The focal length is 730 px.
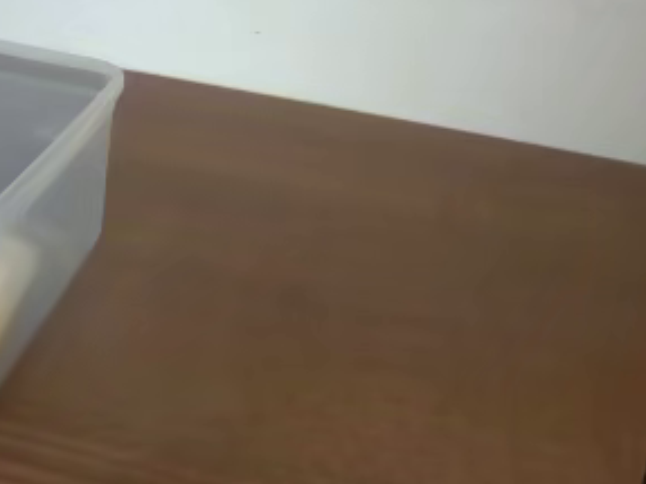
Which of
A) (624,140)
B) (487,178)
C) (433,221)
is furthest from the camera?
(624,140)

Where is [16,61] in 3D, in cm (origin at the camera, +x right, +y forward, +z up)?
(-16.0, 37.0, 9.4)

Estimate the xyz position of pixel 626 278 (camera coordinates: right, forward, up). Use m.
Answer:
(0.194, 0.481, -0.023)

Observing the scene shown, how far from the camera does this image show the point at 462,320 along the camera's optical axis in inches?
16.32

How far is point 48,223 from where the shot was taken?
1.018 ft

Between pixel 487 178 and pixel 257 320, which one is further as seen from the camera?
pixel 487 178

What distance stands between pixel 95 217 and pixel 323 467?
18.1 cm

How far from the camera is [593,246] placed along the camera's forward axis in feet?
1.66

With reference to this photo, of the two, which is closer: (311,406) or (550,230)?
(311,406)

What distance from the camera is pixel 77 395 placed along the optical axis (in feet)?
1.05

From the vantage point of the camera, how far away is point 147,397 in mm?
327

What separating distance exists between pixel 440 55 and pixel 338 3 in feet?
0.30

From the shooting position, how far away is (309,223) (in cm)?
46.9

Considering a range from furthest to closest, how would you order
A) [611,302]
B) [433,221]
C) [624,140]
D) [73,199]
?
[624,140], [433,221], [611,302], [73,199]

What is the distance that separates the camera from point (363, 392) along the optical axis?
0.35m

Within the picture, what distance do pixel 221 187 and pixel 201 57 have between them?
173mm

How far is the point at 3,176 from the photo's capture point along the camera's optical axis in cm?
40.9

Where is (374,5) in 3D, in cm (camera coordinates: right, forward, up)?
(4.0, 57.4, 18.7)

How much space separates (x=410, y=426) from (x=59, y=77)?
246 millimetres

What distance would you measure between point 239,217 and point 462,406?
18.5 centimetres

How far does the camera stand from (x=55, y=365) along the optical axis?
0.33m
